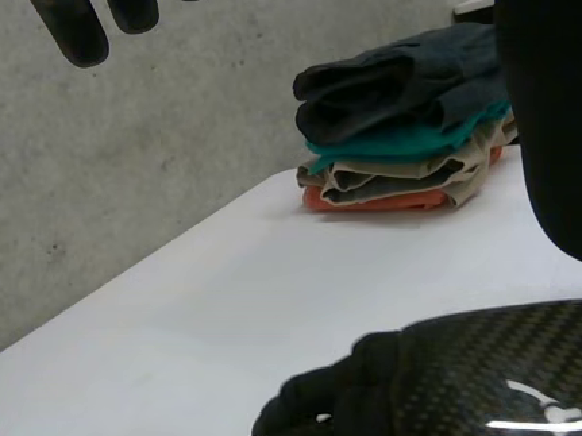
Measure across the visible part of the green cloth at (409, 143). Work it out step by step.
Real size: about 3.9 cm
Edge pixels: (406, 127), (414, 161)
Size in the image = sqrt((414 - 406)^2 + (161 - 127)^2) = 35 px
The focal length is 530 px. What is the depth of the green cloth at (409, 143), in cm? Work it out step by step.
Depth = focal length * real size / size in the image = 530 * 3.9 / 35 = 59.1 cm
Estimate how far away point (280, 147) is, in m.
1.004
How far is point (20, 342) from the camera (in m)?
0.617
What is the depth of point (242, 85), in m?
0.935
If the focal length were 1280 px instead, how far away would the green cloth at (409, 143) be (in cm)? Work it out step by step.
Depth = focal length * real size / size in the image = 1280 * 3.9 / 35 = 142.6 cm
